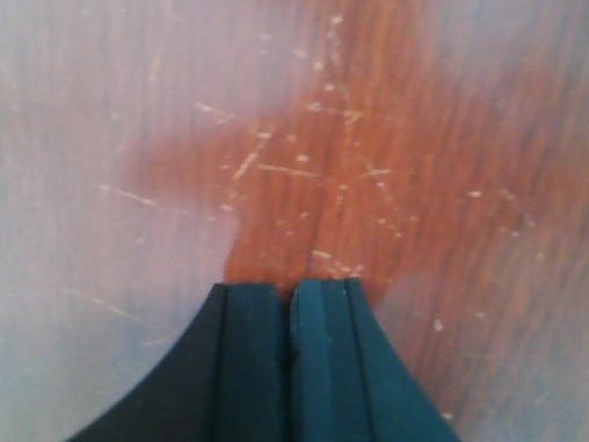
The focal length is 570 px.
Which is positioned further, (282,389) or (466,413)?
(466,413)

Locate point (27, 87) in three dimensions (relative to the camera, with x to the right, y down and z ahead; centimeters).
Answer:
(-4.9, -2.5, 10.4)

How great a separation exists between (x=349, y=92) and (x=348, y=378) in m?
0.049

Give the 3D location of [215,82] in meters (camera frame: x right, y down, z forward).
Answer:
(-0.014, -0.025, 0.102)

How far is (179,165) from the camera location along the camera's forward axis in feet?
0.355

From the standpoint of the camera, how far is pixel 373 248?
0.113 m

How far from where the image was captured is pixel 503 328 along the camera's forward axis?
12.0 cm

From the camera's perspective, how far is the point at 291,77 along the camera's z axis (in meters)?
0.101

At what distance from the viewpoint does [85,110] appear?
10.6cm

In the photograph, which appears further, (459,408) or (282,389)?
(459,408)

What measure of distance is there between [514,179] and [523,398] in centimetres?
4.9

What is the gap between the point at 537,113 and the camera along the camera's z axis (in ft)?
0.329

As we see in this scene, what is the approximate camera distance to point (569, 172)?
0.343ft

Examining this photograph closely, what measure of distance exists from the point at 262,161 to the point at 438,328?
0.050 metres

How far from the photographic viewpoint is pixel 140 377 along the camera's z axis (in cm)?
13.0

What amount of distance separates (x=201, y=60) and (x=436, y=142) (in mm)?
45

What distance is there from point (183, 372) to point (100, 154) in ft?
0.166

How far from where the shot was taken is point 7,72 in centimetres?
10.3

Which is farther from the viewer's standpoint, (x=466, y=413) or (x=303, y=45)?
(x=466, y=413)

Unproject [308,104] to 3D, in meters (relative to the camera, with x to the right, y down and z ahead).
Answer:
(0.003, -0.021, 0.103)

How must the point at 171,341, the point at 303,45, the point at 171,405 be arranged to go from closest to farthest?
the point at 171,405
the point at 303,45
the point at 171,341

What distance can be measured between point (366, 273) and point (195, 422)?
55 millimetres

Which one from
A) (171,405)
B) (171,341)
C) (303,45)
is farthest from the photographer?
(171,341)
